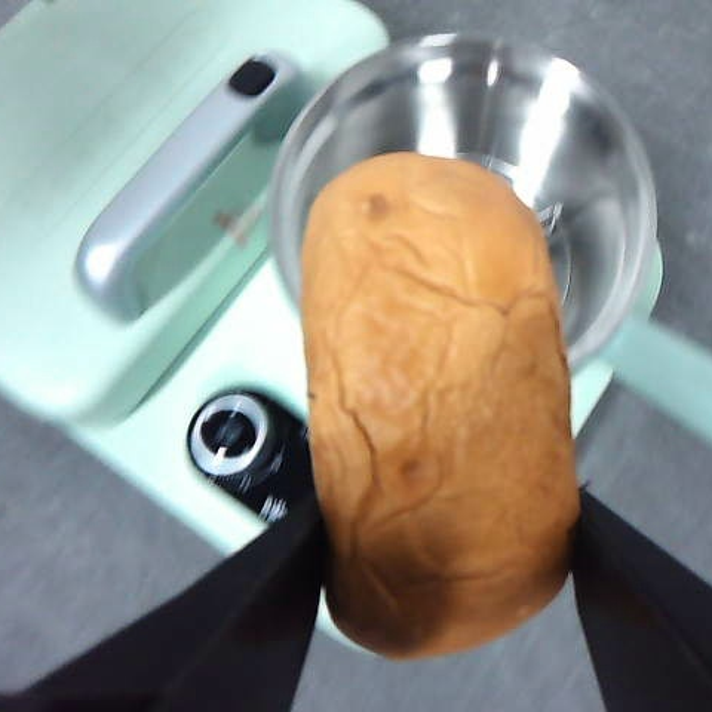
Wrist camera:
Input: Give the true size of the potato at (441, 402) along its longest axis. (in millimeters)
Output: It's 81 millimeters long.
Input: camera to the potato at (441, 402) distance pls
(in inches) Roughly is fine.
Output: The depth is 4 inches.
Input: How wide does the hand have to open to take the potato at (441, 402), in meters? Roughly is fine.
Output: I'd say 0.04 meters.
